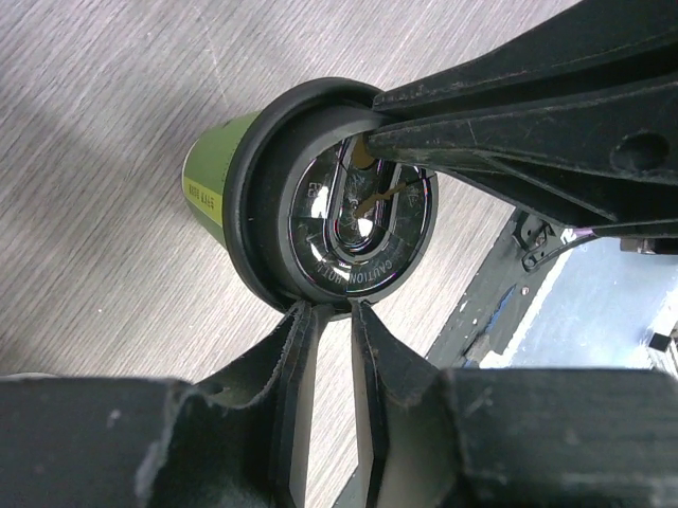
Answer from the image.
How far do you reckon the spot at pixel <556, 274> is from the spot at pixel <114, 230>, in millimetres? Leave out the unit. 451
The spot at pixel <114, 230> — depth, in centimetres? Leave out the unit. 21.1
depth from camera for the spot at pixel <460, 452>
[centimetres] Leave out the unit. 3.2
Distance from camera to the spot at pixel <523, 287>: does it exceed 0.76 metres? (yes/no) no
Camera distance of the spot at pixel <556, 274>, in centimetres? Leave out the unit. 47.6
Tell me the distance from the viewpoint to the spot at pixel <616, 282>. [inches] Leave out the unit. 22.7
